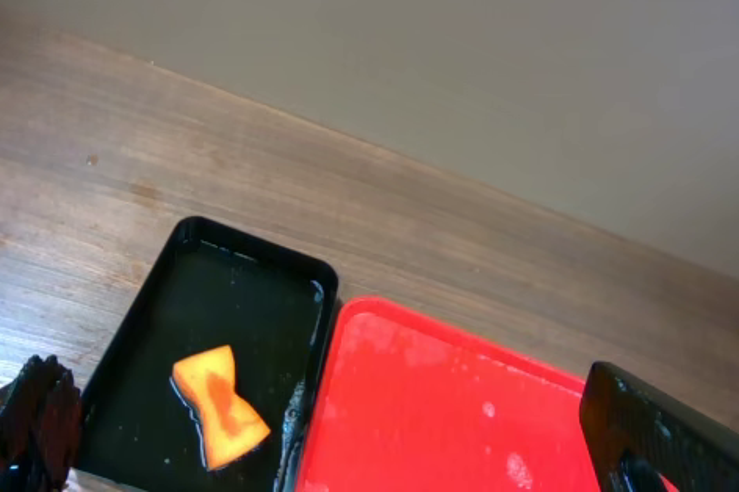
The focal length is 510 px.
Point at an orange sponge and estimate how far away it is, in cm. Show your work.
Location: (219, 408)
Opposite edges: (199, 353), (241, 456)
Apparent size = √((241 − 199)² + (456 − 353)²) = 111 px
Physical size ≈ 9.4 cm
Distance from the camera = focal length × physical size ÷ apparent size = 510 × 9.4 ÷ 111 = 43.2 cm
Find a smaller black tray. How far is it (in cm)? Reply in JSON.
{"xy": [141, 351], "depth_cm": 47.6}
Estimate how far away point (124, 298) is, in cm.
50.8
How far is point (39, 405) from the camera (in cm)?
8.3
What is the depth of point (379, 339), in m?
0.567
